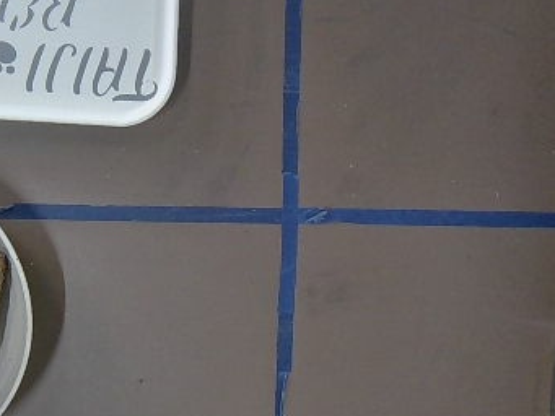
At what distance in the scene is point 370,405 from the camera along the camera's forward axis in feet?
1.60

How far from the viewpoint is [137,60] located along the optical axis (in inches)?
18.19

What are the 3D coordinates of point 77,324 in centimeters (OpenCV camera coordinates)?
(-12.9, 7.5, 47.8)

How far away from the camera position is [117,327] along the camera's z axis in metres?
0.48

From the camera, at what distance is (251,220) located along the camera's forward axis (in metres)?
0.47

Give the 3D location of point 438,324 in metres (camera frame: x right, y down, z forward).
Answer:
(0.103, 0.075, 0.484)

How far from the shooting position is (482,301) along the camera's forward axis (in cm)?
48.4

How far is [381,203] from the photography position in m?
0.48

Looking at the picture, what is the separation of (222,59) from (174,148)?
62 mm

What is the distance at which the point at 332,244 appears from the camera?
1.568 feet

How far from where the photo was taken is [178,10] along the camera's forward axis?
46.1 centimetres

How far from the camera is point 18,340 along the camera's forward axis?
46.3 centimetres

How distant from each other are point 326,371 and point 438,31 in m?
0.22

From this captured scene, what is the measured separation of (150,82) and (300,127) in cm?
9.6

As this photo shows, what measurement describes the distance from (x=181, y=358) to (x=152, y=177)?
118 mm

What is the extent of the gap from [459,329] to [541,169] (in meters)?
0.11

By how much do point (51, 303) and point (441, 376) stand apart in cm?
25.6

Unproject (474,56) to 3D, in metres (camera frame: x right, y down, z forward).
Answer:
(0.120, -0.093, 0.471)
